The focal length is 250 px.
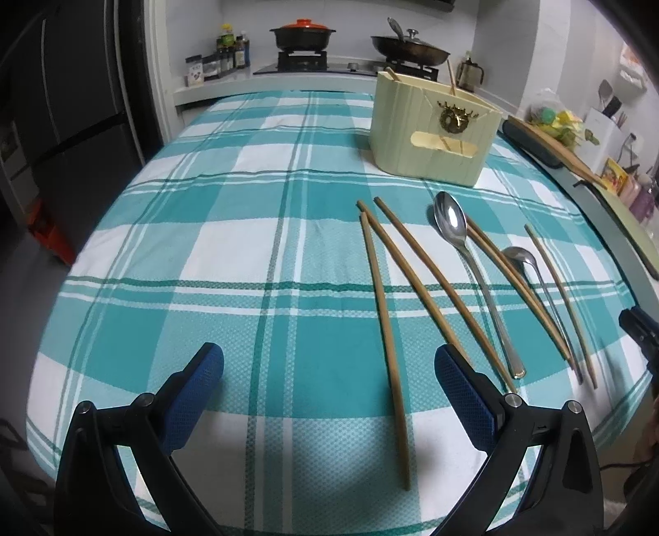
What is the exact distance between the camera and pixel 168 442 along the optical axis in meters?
0.05

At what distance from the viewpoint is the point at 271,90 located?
0.58 meters

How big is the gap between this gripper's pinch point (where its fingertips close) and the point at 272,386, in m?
0.05

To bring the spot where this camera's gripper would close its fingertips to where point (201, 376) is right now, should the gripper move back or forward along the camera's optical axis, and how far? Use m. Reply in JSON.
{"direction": "back", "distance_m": 0.044}

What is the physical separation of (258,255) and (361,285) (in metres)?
0.09

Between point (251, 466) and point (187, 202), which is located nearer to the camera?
point (251, 466)

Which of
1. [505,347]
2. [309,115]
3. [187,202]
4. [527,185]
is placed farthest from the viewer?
[309,115]

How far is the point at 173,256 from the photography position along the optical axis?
0.662 feet

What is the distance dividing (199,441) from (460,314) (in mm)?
205

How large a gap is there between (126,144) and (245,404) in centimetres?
92.2

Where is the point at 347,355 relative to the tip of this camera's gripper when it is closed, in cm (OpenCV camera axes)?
(1.3, 1.8, 2.7)

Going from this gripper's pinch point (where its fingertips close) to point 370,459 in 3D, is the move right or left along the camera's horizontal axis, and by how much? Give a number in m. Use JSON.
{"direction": "right", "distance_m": 0.025}

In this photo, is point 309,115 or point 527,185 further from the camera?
point 309,115

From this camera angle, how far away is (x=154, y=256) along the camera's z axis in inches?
7.90

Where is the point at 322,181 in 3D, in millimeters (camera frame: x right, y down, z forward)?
(-6, -107, 283)

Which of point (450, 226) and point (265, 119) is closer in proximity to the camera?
point (450, 226)

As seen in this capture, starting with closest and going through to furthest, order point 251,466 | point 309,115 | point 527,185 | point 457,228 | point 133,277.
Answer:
point 251,466, point 133,277, point 457,228, point 527,185, point 309,115

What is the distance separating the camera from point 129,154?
1.989 feet

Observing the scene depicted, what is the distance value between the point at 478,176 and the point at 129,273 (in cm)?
43.7

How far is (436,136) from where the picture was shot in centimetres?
25.7

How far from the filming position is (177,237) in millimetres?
218

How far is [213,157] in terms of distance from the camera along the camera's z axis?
32.2 centimetres

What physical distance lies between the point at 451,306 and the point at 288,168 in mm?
245

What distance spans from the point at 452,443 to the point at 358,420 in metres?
0.06

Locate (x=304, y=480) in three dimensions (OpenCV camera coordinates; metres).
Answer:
(-0.013, 0.114, 0.106)

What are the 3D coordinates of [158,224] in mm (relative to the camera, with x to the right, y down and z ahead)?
(-183, -53, 229)

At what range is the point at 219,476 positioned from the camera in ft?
0.33
